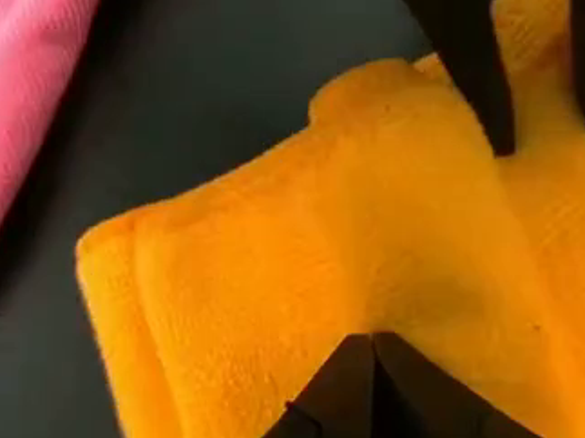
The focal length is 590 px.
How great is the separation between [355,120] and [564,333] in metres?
0.062

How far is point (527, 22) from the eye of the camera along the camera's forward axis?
0.125 m

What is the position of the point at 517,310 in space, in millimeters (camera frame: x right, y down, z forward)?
(44, 18, 113)

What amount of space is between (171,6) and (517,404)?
0.473 ft

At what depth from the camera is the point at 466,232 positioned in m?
0.118

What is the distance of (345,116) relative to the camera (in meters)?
0.131

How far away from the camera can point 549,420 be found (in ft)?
0.351

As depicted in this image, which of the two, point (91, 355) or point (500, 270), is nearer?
point (500, 270)

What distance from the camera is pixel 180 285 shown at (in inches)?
5.07

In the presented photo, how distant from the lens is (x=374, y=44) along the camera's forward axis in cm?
15.3

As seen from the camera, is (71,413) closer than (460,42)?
No

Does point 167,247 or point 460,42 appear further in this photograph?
point 167,247

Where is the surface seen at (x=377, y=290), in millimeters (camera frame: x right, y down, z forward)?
(18, 15, 120)

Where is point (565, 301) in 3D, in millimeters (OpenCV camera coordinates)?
(54, 16, 113)

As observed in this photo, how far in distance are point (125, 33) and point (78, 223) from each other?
6.0 centimetres

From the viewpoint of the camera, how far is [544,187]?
0.118 metres

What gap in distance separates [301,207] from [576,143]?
0.058 metres

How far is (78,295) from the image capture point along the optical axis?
0.500 ft

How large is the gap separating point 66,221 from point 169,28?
64 millimetres

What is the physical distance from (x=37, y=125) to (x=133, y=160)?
30 mm

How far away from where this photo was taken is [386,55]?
5.94 inches
